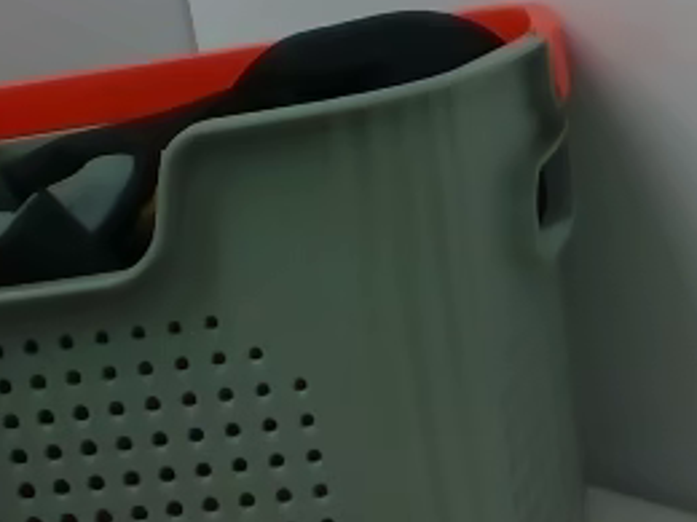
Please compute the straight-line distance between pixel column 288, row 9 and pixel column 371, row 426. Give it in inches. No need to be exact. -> 14in
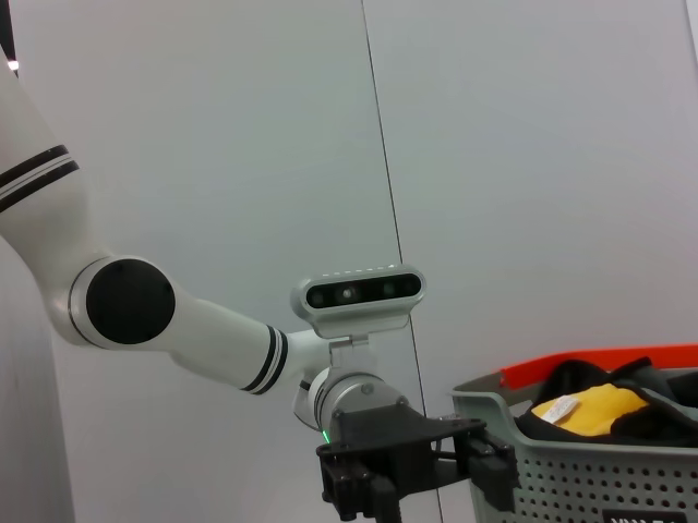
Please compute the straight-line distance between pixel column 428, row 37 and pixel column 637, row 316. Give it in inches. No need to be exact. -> 16in
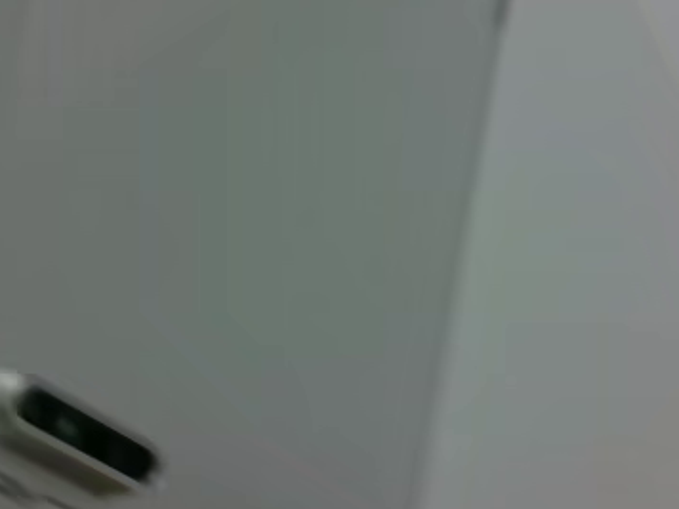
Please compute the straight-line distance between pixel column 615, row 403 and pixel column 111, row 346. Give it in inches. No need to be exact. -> 14in
